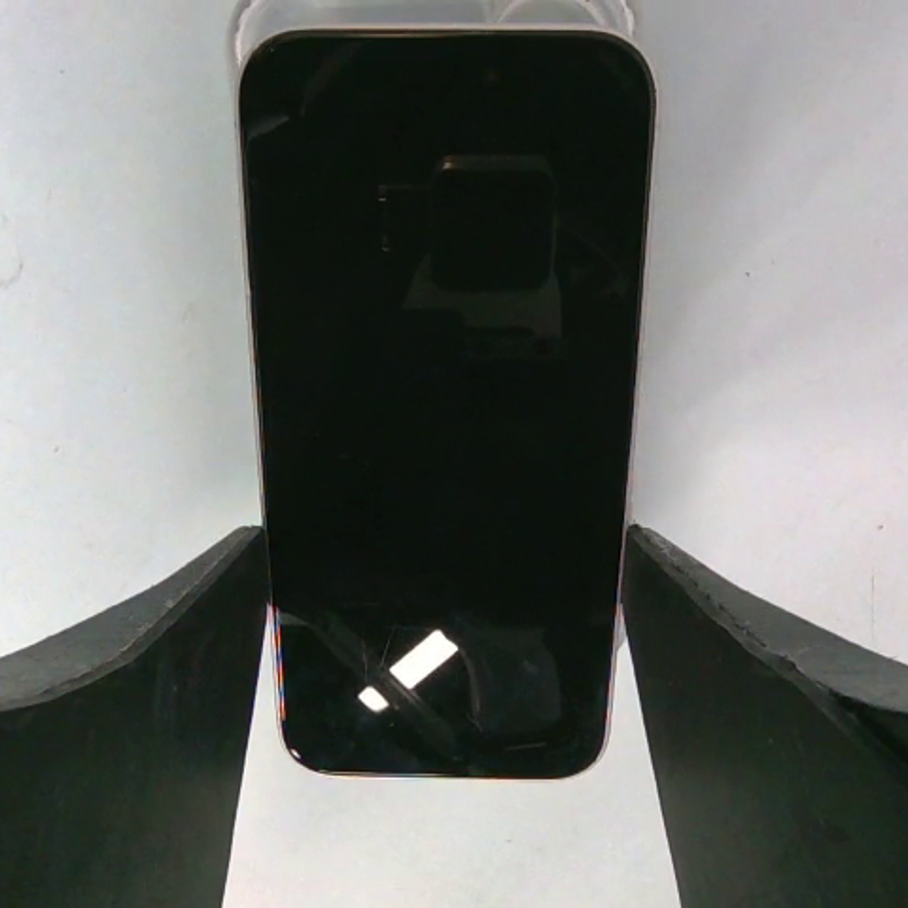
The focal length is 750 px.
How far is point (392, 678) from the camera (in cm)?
15.6
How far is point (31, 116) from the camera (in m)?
0.148
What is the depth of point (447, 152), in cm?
12.4
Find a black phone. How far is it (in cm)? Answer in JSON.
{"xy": [447, 180], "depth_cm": 12.6}
